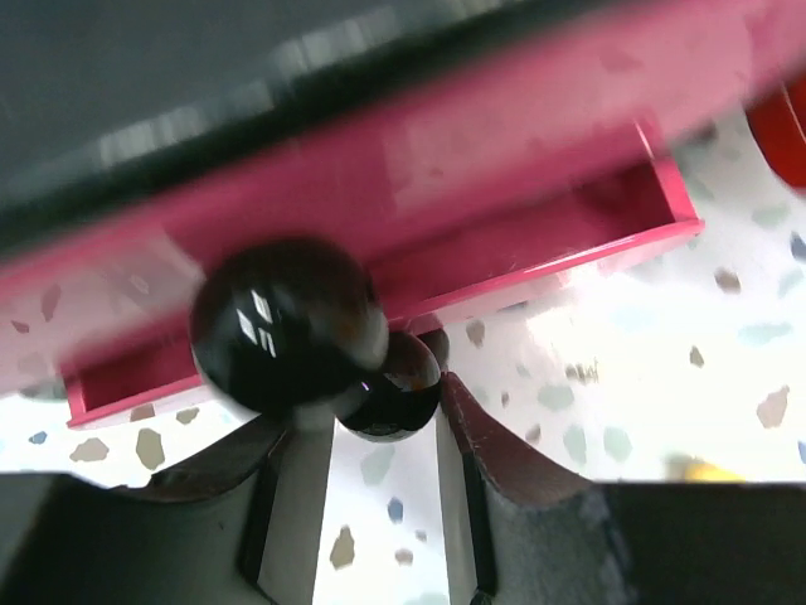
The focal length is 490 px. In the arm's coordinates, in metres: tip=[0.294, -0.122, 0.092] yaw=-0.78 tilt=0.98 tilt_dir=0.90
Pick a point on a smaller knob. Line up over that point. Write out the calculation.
Smaller knob: at (393, 380)
Spot straight below the gripper: (383, 387)
Offset right in the picture ≈ 0.007 m
Offset up in the picture ≈ 0.003 m
Picture right, in the arm's axes = (cos(yaw), sin(yaw)) = (cos(-0.78), sin(-0.78)) = (0.711, -0.703)
Picture up, in the arm's axes = (-sin(yaw), cos(yaw)) = (0.703, 0.711)
Move = offset right × picture right + offset up × picture up = 0.007 × (0.711, -0.703) + 0.003 × (0.703, 0.711) = (0.007, -0.003) m
Target = tip + move = (0.294, -0.122) + (0.007, -0.003) = (0.301, -0.125) m
Distance to move = √(0.007² + (-0.003)²) = 0.008 m
Lined up before the move (within 0.02 m)? 0.008 < 0.02, so yes
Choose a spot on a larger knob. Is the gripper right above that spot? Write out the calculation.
Larger knob: at (286, 325)
Spot straight below the gripper: (383, 387)
Offset right in the picture ≈ 0.002 m
Offset up in the picture ≈ 0.011 m
Picture right, in the arm's axes = (cos(yaw), sin(yaw)) = (cos(-0.78), sin(-0.78)) = (0.711, -0.703)
Picture up, in the arm's axes = (-sin(yaw), cos(yaw)) = (0.703, 0.711)
Move = offset right × picture right + offset up × picture up = 0.002 × (0.711, -0.703) + 0.011 × (0.703, 0.711) = (0.009, 0.006) m
Target = tip + move = (0.294, -0.122) + (0.009, 0.006) = (0.303, -0.116) m
Distance to move = √(0.009² + 0.006²) = 0.011 m
Lined up (within 0.02 m)? 0.011 < 0.02, so yes
